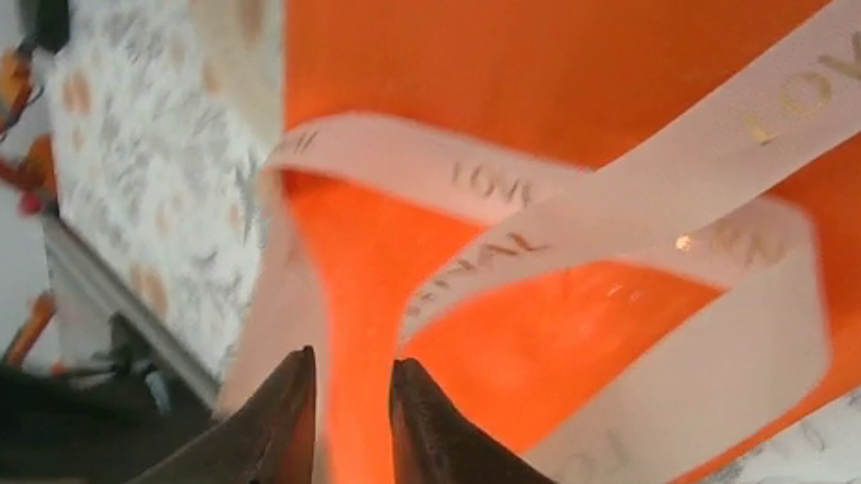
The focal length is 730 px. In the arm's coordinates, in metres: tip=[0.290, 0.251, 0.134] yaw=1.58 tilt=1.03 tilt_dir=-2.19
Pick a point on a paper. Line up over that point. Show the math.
Paper: at (598, 0)
Spot straight below the gripper: (607, 284)
Offset right in the picture ≈ -0.006 m
Offset up in the picture ≈ 0.071 m
Picture right, in the arm's axes = (cos(yaw), sin(yaw)) = (cos(1.58), sin(1.58)) = (-0.009, 1.000)
Picture up, in the arm's axes = (-sin(yaw), cos(yaw)) = (-1.000, -0.009)
Move = offset right × picture right + offset up × picture up = -0.006 × (-0.009, 1.000) + 0.071 × (-1.000, -0.009) = (-0.071, -0.007) m
Goal = tip + move = (0.290, 0.251) + (-0.071, -0.007) = (0.219, 0.244) m
Distance to move = √((-0.071)² + (-0.007)²) = 0.071 m
Lined up before moving (within 0.02 m)? 0.071 ≥ 0.02, so no
